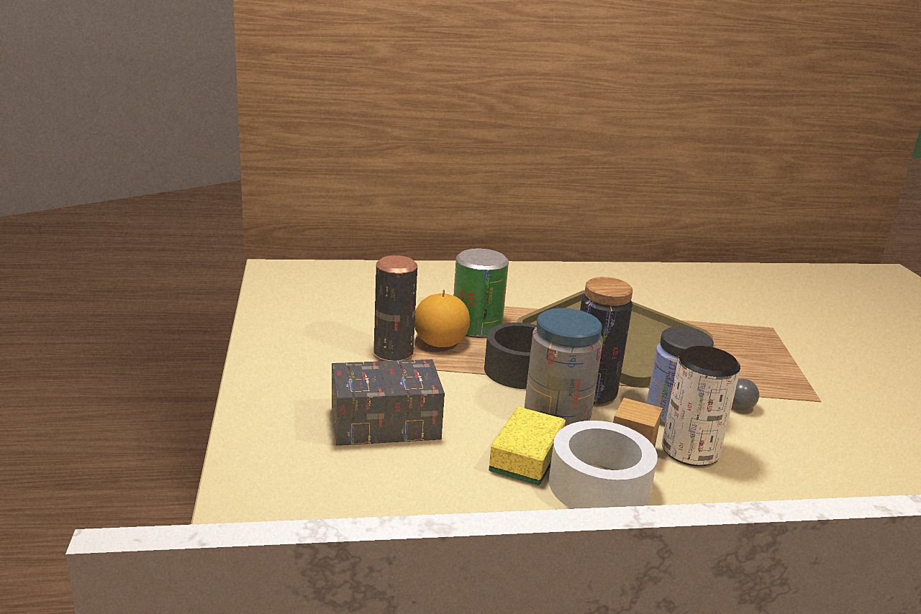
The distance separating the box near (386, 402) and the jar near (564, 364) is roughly 20.3 cm.
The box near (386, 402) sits 92.9 cm from the camera.
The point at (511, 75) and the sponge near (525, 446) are 74.0 cm apart.
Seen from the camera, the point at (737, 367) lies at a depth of 91.4 cm.
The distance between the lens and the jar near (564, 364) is 95.5 cm.
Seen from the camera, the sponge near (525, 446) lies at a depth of 90.4 cm.
